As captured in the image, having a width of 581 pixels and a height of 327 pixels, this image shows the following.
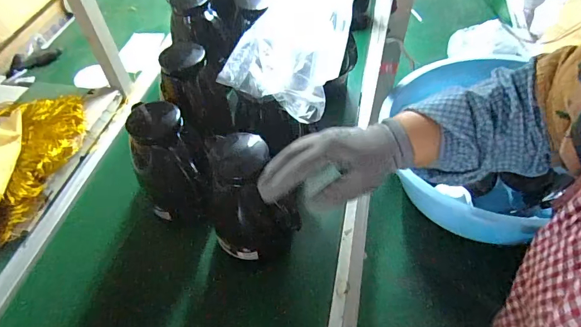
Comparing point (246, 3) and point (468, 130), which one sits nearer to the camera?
point (468, 130)

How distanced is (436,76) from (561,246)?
0.46 metres

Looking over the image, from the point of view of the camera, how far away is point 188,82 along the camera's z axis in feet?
2.16

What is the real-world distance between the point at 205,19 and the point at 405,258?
59.1 centimetres

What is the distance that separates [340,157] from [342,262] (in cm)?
27.7

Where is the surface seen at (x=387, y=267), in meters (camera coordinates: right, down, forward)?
(0.155, 0.166, 0.604)

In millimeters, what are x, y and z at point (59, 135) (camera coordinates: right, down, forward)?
(-452, -54, 729)

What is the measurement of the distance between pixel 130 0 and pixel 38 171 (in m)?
0.75

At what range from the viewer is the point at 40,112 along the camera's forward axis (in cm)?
76.3

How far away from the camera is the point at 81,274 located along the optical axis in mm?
664

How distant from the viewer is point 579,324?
224 mm

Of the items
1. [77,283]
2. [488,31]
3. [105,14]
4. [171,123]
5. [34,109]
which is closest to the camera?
[171,123]

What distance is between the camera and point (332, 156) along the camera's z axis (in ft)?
1.28

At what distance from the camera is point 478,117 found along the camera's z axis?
39.2cm

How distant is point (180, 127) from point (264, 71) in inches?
6.21

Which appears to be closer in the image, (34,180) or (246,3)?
(34,180)

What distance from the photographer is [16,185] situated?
632 mm

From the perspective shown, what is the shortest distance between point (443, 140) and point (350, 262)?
0.27 metres

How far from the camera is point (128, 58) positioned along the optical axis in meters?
0.96

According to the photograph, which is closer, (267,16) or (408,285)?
(408,285)

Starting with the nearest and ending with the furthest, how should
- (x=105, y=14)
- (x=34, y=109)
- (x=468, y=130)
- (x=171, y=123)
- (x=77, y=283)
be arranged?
(x=468, y=130) < (x=171, y=123) < (x=77, y=283) < (x=34, y=109) < (x=105, y=14)

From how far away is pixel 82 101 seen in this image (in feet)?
2.61

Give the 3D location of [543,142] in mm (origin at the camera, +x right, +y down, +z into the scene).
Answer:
(264, -21, 405)
